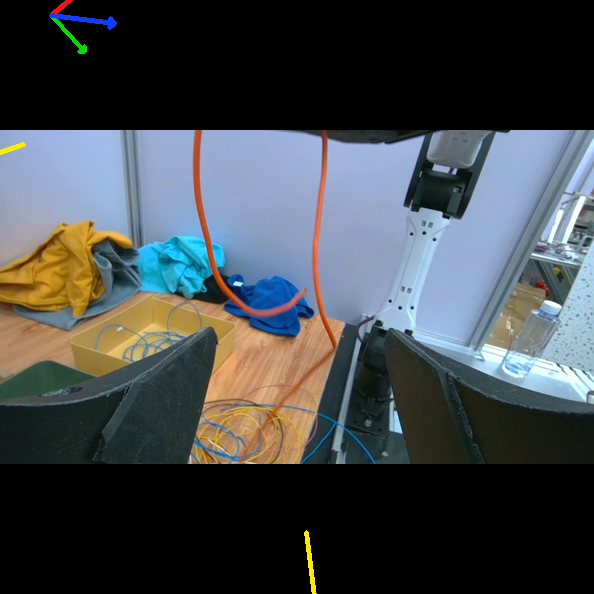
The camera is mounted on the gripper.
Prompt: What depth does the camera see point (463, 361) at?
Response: Depth: 27.8 inches.

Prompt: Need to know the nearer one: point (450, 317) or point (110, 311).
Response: It's point (110, 311).

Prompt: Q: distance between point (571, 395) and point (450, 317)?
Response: Close to 11.5 inches.

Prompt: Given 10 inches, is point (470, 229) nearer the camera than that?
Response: nope

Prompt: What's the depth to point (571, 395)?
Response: The camera is 26.0 inches from point (571, 395).

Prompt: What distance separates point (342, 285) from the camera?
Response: Around 32.0 inches.

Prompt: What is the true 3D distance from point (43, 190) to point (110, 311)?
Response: It's about 12.0 inches.

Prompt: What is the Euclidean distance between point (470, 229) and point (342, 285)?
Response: About 12.8 inches.

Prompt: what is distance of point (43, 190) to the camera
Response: Depth: 25.8 inches.

